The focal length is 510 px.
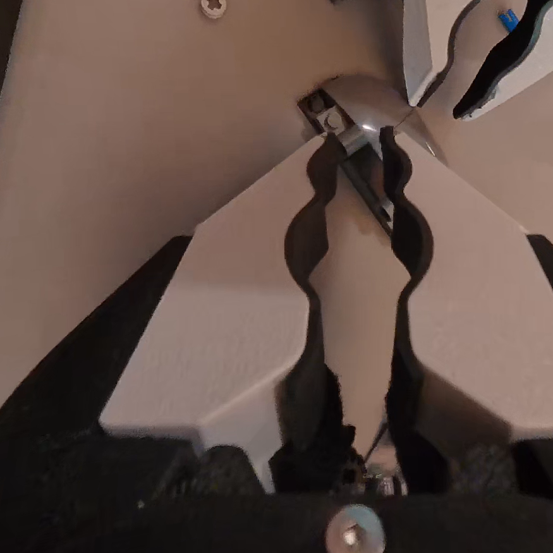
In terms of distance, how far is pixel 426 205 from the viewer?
3.83 inches

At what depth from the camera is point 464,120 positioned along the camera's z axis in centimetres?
15.8

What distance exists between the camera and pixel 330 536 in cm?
5.5

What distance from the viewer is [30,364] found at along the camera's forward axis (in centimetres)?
15.5

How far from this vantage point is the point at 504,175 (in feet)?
0.58

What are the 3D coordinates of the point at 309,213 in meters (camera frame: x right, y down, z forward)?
(0.007, -0.014, 0.101)

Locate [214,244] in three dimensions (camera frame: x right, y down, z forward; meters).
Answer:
(-0.010, -0.007, 0.095)

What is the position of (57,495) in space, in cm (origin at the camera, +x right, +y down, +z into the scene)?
(-2.3, 2.2, 6.6)

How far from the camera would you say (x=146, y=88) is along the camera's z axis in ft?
0.49

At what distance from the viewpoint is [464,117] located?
158mm

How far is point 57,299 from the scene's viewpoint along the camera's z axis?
15.4cm

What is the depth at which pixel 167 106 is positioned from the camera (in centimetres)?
15.2
